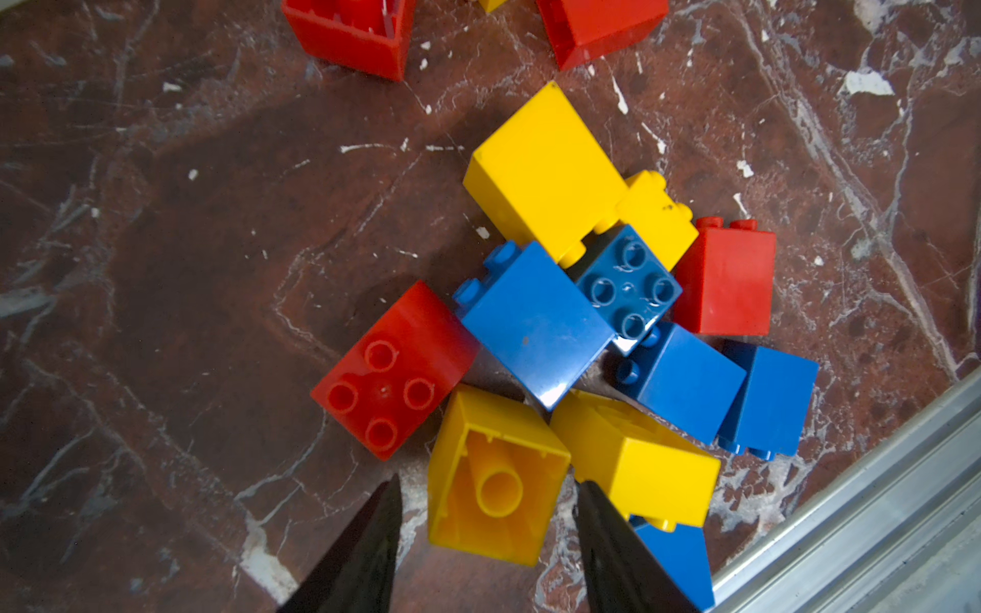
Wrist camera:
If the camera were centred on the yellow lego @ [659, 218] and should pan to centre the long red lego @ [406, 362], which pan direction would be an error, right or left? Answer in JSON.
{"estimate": "right"}
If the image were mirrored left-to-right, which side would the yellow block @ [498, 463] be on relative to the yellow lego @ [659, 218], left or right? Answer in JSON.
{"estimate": "right"}
